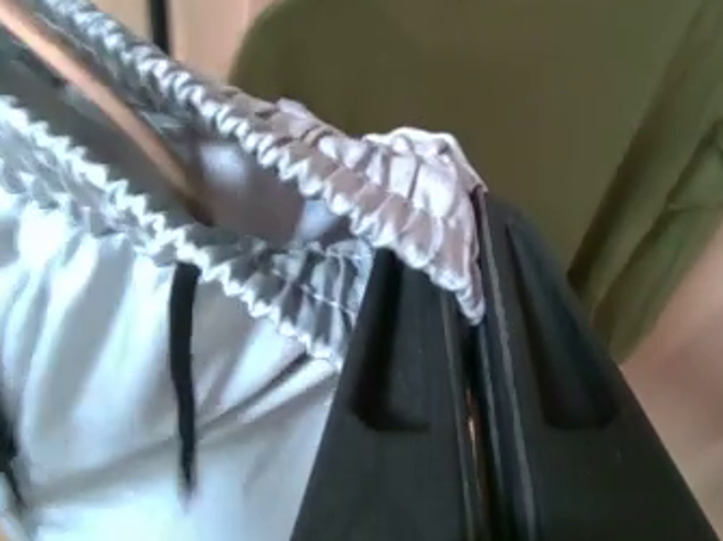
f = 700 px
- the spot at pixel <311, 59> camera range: 38.2cm
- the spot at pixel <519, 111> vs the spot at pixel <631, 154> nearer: the spot at pixel <519, 111>
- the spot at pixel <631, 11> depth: 40.6cm
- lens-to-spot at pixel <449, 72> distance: 41.3cm
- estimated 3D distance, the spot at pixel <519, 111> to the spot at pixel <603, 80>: 5.8cm
